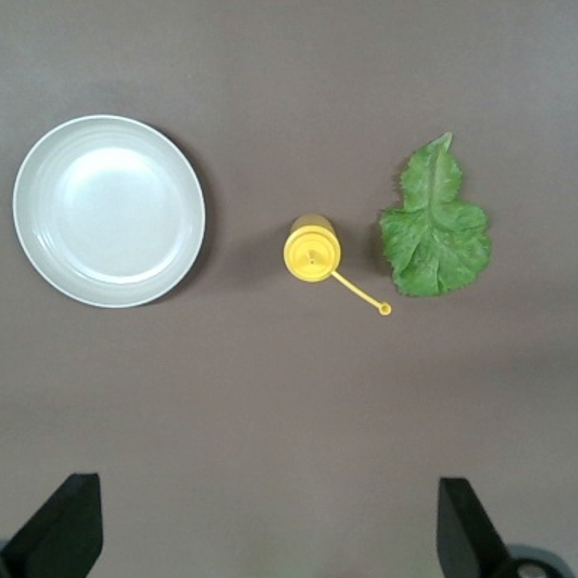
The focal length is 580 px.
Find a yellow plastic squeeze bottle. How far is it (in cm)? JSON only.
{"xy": [314, 250], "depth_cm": 46.9}
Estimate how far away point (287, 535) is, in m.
0.70
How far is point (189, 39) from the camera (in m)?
0.58
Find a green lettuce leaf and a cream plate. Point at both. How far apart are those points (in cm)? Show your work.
Green lettuce leaf: pixel (436, 245), depth ~ 60.9 cm
Cream plate: pixel (109, 213), depth ~ 60.8 cm
Offset across the image ~ 34.8 cm
Depth offset = 60.9 - 60.8 = 0.1 cm
Distance = sqrt(offset across the image**2 + depth offset**2) = sqrt(34.8**2 + 0.1**2) = 34.8 cm
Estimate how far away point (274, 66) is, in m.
0.58
